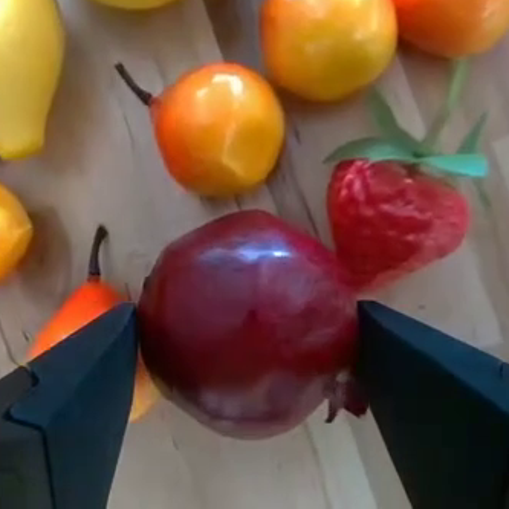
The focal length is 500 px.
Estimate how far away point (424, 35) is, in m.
0.115
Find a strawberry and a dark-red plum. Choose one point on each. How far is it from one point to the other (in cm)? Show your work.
Strawberry: at (392, 214), depth ~ 10.2 cm
Dark-red plum: at (246, 346), depth ~ 8.9 cm
Gap across the image ~ 3.9 cm
Depth gap = 10.2 - 8.9 = 1.3 cm
Total distance = sqrt(gap across the image**2 + depth gap**2) = sqrt(3.9**2 + 1.3**2) = 4.1 cm
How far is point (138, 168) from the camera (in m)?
0.137
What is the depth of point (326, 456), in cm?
12.8
